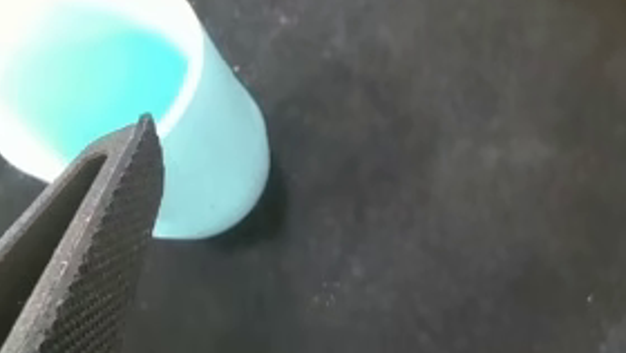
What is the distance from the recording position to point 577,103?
0.29m

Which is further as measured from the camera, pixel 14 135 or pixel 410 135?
pixel 410 135

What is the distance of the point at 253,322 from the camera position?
0.30 metres

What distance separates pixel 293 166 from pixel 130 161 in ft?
0.67

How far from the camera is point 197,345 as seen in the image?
0.986ft

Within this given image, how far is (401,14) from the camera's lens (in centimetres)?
33.1

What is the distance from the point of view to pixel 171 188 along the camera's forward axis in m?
0.26

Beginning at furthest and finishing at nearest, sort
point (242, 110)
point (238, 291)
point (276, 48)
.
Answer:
point (276, 48) > point (238, 291) > point (242, 110)

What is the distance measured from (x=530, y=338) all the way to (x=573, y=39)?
0.422 ft

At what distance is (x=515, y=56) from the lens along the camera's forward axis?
0.31m

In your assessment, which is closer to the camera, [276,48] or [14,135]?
[14,135]

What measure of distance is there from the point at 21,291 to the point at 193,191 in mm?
174

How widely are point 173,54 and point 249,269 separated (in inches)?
3.64

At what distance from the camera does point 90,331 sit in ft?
0.31

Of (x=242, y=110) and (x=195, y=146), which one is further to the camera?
(x=242, y=110)

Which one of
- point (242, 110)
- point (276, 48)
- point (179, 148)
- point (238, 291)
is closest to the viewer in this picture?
point (179, 148)

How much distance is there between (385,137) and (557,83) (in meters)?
0.08

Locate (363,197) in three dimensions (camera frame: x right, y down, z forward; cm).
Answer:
(2.2, 0.9, 30.3)

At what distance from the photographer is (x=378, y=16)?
333 mm

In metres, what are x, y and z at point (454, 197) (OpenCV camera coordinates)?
(0.058, 0.009, 0.292)

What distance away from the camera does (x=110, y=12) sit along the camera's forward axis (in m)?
0.26

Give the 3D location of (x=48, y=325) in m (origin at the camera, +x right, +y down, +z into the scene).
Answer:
(-0.030, 0.017, 0.085)

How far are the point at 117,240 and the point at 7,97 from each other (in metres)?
0.17
